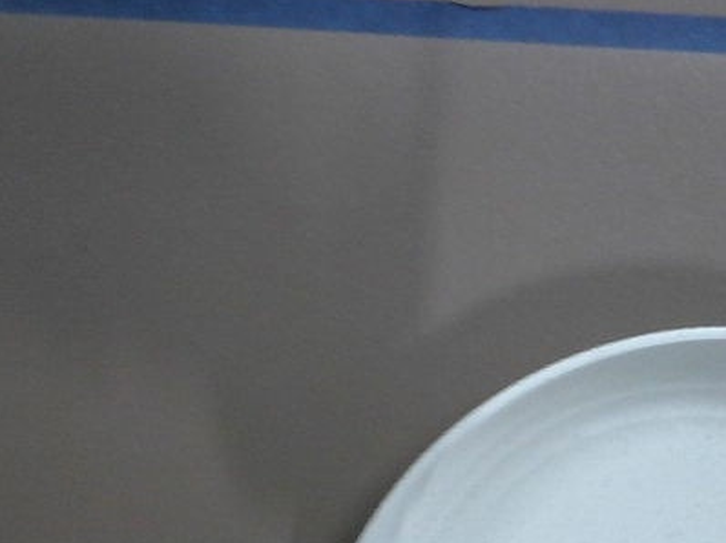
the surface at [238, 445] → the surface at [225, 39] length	11.1 cm
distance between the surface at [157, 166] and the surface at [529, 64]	10.4 cm
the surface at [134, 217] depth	23.7 cm
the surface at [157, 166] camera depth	23.6 cm
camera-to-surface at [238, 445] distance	23.8 cm
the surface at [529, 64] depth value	22.7 cm
